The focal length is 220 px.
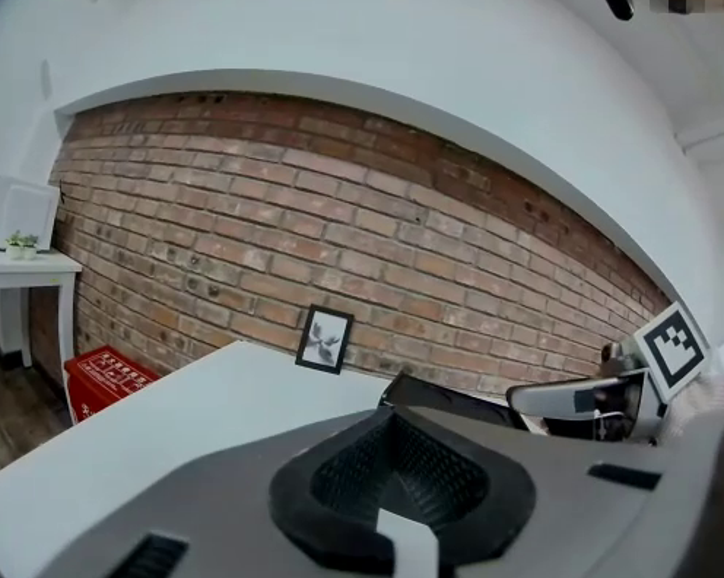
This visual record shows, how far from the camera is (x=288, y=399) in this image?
365 mm

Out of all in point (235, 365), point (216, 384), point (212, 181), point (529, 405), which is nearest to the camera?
point (529, 405)

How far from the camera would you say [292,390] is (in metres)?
0.397

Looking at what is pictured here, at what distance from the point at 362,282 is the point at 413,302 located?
144 millimetres

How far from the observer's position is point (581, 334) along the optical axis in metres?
0.580

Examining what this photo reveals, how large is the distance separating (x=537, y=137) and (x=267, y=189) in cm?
74.8

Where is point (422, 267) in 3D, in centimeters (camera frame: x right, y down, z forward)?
(15.9, -5.6, 56.2)

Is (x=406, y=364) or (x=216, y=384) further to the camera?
(x=406, y=364)

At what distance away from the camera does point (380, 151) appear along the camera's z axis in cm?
55.2

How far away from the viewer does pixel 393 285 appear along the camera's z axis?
1.840 feet

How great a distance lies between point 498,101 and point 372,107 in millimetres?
337

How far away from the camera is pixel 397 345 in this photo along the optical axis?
56.4 cm

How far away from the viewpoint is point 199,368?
35.5 cm

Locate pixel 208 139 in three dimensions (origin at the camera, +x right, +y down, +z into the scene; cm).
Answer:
(-48.4, -45.6, 54.1)

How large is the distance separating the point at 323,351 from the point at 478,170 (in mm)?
672

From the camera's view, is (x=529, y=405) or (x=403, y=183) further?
(x=403, y=183)

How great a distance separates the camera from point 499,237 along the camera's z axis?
0.565m

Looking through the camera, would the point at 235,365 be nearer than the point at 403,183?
Yes

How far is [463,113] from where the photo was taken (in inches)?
16.29

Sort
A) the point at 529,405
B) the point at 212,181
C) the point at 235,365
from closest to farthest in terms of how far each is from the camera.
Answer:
the point at 529,405
the point at 235,365
the point at 212,181

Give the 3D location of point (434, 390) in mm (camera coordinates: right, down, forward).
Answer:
(136, 196, 384)

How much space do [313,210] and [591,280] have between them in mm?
1006

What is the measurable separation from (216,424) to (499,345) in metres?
0.692
